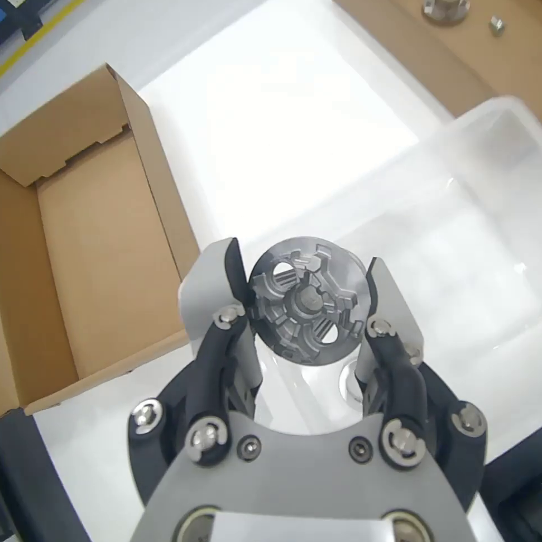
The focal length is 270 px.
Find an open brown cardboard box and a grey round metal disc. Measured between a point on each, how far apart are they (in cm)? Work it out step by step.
Open brown cardboard box: pixel (102, 234), depth: about 33.8 cm
Grey round metal disc: pixel (301, 313), depth: about 12.2 cm
Gap across the image: about 25.8 cm
Depth gap = 33.8 - 12.2 = 21.6 cm
Total distance = sqrt(gap across the image^2 + depth gap^2) = sqrt(25.8^2 + 21.6^2) = 33.6 cm
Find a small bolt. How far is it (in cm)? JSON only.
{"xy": [495, 25], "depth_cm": 26.9}
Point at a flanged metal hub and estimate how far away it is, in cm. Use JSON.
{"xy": [445, 3], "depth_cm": 25.6}
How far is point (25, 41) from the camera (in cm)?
124.7
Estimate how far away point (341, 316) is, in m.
0.117
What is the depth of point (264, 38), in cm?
32.9
